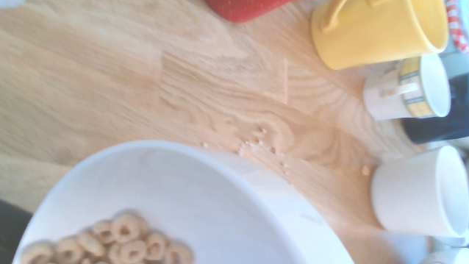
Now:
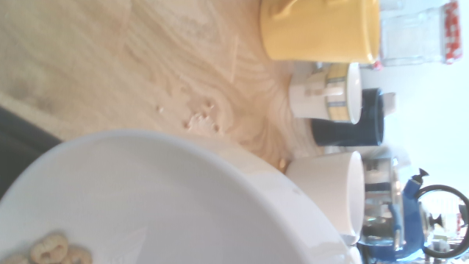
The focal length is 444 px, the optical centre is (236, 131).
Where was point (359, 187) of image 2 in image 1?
[459, 183]
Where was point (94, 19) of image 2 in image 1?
[126, 84]
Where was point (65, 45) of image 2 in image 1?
[101, 112]
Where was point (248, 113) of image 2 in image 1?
[312, 129]
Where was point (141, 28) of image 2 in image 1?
[174, 79]
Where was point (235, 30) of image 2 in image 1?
[282, 53]
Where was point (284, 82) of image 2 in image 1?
[355, 88]
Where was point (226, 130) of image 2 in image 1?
[286, 150]
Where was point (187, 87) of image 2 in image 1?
[232, 120]
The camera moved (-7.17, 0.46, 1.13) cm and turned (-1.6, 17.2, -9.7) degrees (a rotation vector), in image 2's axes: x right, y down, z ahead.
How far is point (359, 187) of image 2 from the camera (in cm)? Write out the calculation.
Match in image 1: (459, 183)
Lens distortion: small
Without the rotation = (459, 183) rotated by (1.6, -17.2, 9.7) degrees = (301, 189)
Shift in x = 301 − 359 = -58 px
Pixels from centre = 301 − 236 = 65 px
Depth = (focal length × move right − pixels from centre × move ahead) / shift = (444 × (-7.17) − 65 × 1.13) / (-58) = (-3183.48 − 73.45) / (-58) = -3256.93 / (-58) = 56.2 cm
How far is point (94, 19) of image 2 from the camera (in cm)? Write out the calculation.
Match in image 1: (126, 84)
Lens distortion: small
Without the rotation = (126, 84) rotated by (1.6, -17.2, 9.7) degrees = (-19, 32)
Shift in x = -19 − 94 = -113 px
Pixels from centre = -19 − 236 = -255 px
Depth = (focal length × move right − pixels from centre × move ahead) / shift = (444 × (-7.17) − (-255) × 1.13) / (-113) = (-3183.48 − (-288.15)) / (-113) = -2895.33 / (-113) = 25.6 cm
